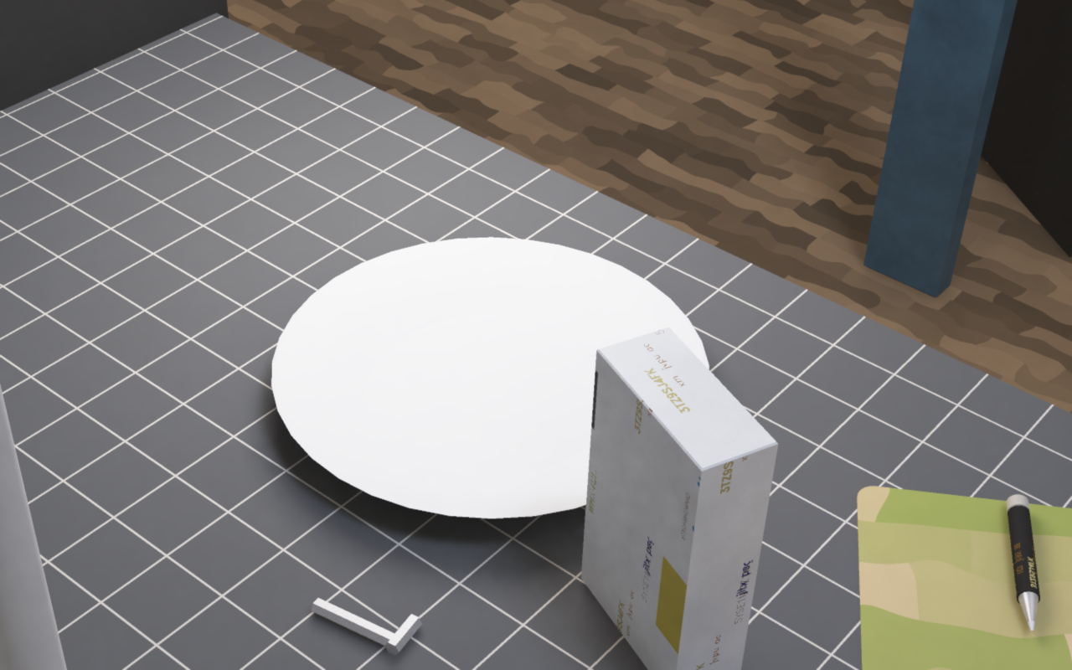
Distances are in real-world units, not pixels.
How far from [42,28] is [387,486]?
0.519 metres

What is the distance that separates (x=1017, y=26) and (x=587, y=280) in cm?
151.5

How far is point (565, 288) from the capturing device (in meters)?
0.996

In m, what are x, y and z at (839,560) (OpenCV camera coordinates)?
(0.158, 0.118, 0.840)

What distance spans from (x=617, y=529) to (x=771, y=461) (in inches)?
4.13

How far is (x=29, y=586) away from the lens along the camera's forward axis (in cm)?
49.5

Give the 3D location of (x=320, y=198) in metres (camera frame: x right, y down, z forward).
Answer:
(-0.146, -0.092, 1.089)

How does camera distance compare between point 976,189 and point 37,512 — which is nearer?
point 37,512

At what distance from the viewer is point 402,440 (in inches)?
35.30

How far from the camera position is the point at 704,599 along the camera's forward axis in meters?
0.726

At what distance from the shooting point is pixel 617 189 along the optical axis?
7.726ft

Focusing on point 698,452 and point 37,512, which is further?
point 37,512

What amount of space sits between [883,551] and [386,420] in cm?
28.1

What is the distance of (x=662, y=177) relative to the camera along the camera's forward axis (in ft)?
7.818

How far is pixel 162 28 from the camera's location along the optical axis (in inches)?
49.38

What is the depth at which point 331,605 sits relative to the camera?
31.37 inches

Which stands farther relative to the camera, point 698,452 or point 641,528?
point 641,528
